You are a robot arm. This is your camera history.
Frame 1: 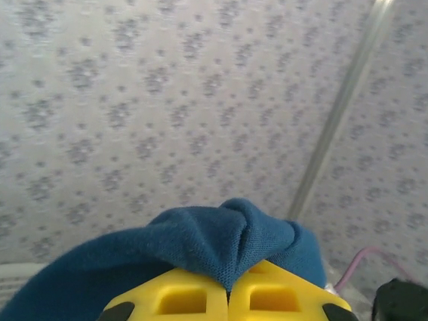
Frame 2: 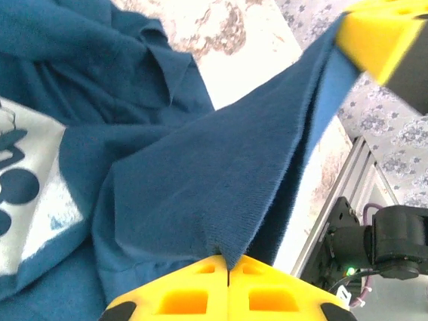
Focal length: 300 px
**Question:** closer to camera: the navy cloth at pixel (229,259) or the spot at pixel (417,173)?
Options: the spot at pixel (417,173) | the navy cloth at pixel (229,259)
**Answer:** the navy cloth at pixel (229,259)

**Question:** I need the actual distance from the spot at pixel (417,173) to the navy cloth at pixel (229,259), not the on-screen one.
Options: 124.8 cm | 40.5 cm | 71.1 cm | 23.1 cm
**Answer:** 71.1 cm

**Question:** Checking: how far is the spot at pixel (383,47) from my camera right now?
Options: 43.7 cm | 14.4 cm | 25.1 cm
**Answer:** 14.4 cm

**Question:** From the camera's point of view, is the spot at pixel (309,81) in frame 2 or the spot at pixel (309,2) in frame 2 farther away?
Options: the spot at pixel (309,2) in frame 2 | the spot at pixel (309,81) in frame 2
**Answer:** the spot at pixel (309,2) in frame 2

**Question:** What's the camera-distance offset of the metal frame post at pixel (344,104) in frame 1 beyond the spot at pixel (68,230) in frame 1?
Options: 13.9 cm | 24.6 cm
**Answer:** 24.6 cm

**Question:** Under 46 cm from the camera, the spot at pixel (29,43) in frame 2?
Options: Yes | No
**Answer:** Yes

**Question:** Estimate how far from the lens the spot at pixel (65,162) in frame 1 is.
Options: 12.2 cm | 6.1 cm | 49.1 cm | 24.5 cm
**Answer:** 49.1 cm

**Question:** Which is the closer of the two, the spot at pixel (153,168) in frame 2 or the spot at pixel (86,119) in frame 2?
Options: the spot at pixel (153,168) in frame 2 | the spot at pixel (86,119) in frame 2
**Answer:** the spot at pixel (153,168) in frame 2

